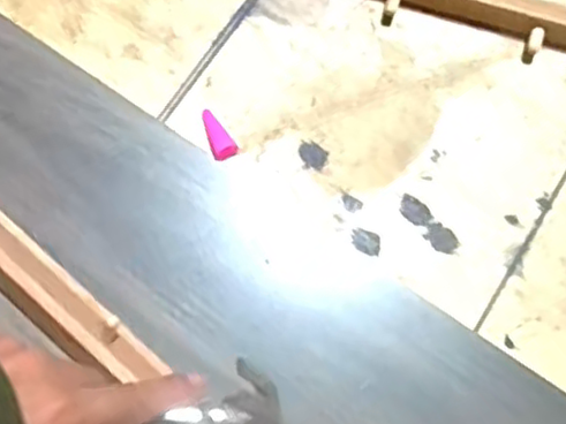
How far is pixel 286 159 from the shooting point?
0.502 metres

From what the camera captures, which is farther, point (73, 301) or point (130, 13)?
point (130, 13)

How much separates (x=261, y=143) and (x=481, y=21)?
166mm

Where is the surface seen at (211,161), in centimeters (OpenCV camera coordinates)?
(-4.6, -3.2, 50.1)

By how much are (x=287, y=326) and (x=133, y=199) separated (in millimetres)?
123

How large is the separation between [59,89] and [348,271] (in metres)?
0.218

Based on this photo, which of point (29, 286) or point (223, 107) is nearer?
point (29, 286)

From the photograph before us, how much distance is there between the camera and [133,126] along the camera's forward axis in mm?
502

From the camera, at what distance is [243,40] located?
1.711ft

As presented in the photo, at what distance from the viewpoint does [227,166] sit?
50.1cm

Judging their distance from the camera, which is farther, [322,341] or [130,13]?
[130,13]

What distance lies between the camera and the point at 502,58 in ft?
1.719

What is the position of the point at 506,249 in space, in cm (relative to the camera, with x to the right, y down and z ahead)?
(13.8, 2.3, 49.2)

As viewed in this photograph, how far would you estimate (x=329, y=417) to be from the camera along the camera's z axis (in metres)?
0.456

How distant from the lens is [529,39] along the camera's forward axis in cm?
51.5

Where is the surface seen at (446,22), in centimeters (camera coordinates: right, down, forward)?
(10.9, -12.7, 52.8)

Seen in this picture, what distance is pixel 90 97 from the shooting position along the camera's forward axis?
0.504 metres

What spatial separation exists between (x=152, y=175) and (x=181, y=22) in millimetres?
108

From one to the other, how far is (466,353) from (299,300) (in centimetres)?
10.4

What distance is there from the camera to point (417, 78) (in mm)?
519

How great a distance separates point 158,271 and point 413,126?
18.7 cm
